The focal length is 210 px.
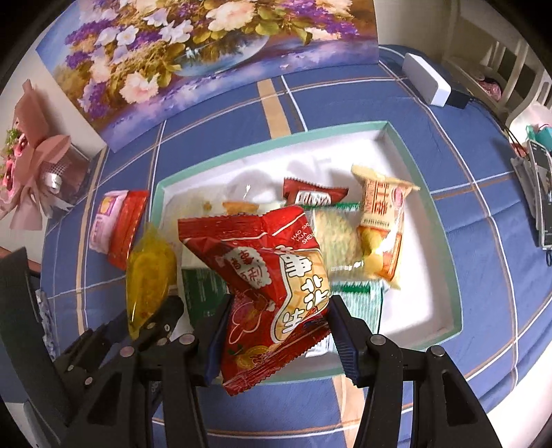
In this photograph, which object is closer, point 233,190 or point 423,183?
point 423,183

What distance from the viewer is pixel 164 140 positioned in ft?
0.984

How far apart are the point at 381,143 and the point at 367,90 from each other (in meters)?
0.122

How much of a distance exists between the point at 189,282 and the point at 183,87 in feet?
1.108

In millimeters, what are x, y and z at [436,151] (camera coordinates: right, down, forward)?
(201, -117, 197)

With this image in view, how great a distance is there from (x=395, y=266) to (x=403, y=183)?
0.240 feet

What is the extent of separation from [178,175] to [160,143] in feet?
0.482

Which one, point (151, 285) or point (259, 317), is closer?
point (259, 317)

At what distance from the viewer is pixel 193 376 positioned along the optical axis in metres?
0.060

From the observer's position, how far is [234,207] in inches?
6.73

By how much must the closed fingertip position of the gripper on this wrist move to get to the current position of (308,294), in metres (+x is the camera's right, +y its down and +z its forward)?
(0.011, -0.015, -0.042)

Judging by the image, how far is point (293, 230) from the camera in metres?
0.103

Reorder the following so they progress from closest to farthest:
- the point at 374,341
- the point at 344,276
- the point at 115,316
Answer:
the point at 374,341 < the point at 344,276 < the point at 115,316

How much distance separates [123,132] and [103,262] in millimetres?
271

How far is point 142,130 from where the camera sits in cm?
32.4

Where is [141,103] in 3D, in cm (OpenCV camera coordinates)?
(-26.0, -26.3, 27.0)

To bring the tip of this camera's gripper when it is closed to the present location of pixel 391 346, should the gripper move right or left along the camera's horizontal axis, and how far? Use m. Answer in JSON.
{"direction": "right", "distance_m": 0.042}

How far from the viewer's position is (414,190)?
7.09 inches

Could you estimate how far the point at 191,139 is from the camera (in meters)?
0.282

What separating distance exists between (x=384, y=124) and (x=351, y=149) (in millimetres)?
52

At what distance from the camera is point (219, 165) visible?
0.229 meters

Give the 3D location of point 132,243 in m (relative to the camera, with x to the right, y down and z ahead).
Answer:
(-0.209, 0.001, 0.250)

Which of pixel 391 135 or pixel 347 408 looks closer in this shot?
pixel 347 408

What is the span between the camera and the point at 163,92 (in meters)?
0.268

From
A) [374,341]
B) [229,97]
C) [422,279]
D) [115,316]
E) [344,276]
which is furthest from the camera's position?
[229,97]

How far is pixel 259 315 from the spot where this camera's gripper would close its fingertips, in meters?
0.046

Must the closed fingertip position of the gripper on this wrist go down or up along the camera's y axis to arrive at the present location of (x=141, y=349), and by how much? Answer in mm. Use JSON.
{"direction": "down", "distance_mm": 25}
